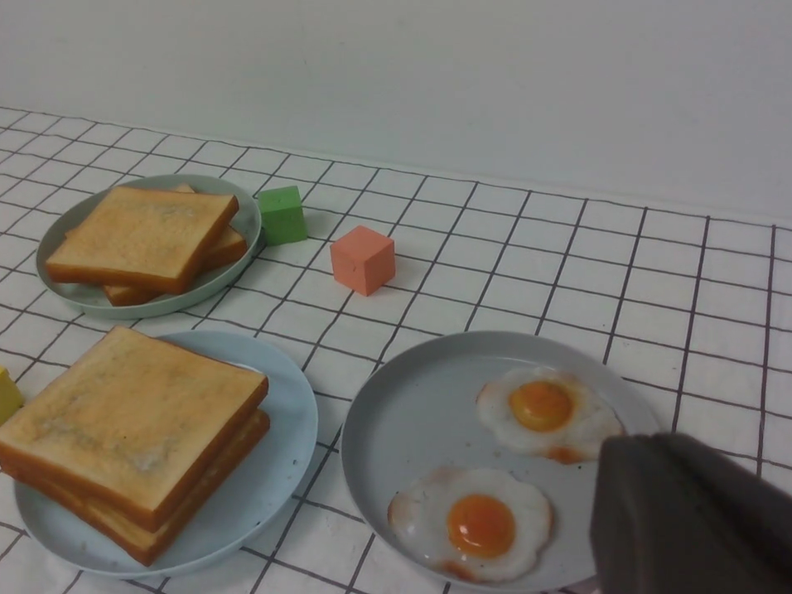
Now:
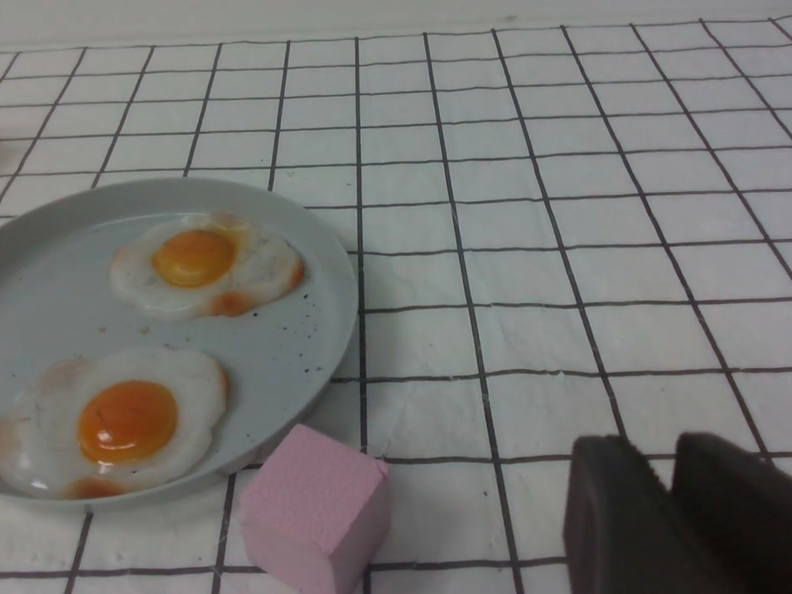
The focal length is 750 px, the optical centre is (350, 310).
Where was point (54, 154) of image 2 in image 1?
[445, 280]
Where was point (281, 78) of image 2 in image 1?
[632, 245]
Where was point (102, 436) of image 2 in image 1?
[462, 529]
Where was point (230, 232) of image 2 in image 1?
[571, 391]
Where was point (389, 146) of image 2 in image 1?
[717, 338]
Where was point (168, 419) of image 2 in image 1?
[508, 535]
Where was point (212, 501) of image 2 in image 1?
out of view
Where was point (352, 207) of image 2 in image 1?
[673, 391]
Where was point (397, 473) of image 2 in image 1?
out of view
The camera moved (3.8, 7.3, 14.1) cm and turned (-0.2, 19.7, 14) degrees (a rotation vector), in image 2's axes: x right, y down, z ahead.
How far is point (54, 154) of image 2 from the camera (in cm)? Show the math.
In image 1: (445, 280)
Lens distortion: small
Corrected for the turn = (445, 280) rotated by (0.2, -19.7, -14) degrees = (176, 286)
Shift in y = 286 - 154 = 132 px
Pixels from centre = 286 - 310 = -24 px
Depth = (focal length · move down - pixels from centre · move ahead) / shift = (750 · 7.3 - (-24) · 14.1) / 132 = (5475 - (-338.4)) / 132 = 5813.4 / 132 = 44.0 cm
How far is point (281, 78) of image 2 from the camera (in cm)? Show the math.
In image 1: (632, 245)
Lens distortion: small
Corrected for the turn = (632, 245) rotated by (0.2, -19.7, -14) degrees = (342, 214)
Shift in y = 214 - 78 = 136 px
Pixels from centre = 214 - 310 = -96 px
Depth = (focal length · move down - pixels from centre · move ahead) / shift = (750 · 7.3 - (-96) · 14.1) / 136 = (5475 - (-1353.6)) / 136 = 6828.6 / 136 = 50.2 cm
